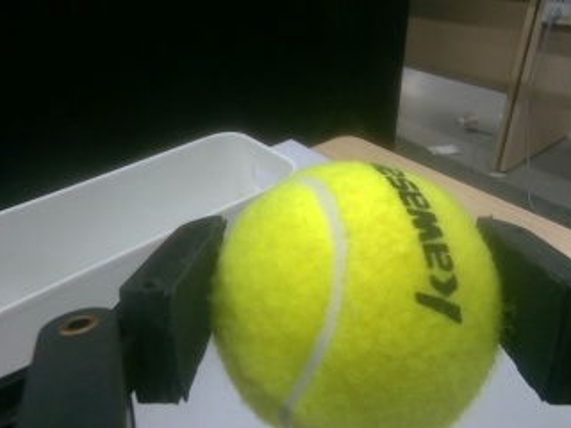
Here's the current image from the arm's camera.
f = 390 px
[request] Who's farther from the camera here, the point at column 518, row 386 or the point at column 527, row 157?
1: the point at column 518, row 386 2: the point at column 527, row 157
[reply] 2
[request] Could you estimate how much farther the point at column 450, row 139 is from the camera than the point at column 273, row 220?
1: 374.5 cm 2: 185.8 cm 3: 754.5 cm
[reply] 2
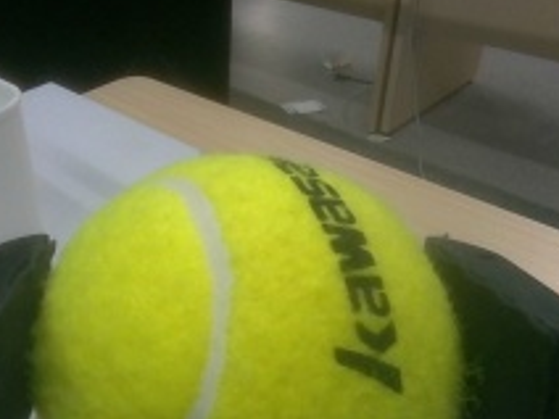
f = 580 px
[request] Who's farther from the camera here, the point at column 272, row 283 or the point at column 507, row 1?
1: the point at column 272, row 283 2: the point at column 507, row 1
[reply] 2
